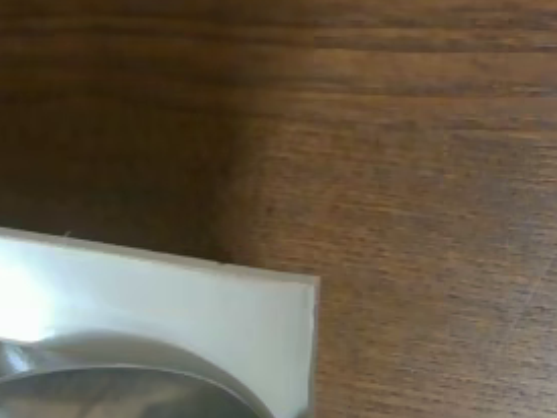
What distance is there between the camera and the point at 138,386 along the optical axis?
0.17 meters

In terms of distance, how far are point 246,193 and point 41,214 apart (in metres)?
0.05

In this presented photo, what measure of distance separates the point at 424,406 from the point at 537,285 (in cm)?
3.9

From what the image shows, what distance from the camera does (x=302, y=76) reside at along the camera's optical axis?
5.13 inches

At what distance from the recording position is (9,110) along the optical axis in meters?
0.15

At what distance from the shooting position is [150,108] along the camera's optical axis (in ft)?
0.47

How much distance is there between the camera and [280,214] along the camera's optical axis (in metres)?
0.14

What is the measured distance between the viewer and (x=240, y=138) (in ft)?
0.45

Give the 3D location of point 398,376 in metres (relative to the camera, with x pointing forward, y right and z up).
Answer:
(0.146, 0.027, -0.037)

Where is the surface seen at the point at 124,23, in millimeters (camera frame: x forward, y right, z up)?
(137, -32, 38)

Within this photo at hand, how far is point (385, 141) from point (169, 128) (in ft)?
0.15

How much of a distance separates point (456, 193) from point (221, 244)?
0.05 metres

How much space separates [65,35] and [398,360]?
10.1 centimetres

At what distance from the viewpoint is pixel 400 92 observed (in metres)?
0.13

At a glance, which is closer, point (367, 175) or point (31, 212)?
point (367, 175)

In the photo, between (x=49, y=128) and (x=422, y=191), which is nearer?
(x=422, y=191)

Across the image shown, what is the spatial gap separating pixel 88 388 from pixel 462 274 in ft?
0.33

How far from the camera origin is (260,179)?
14.0cm

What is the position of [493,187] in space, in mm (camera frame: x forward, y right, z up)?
(126, 42, 4)

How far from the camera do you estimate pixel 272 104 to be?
0.13m

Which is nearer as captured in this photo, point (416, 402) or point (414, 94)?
point (414, 94)
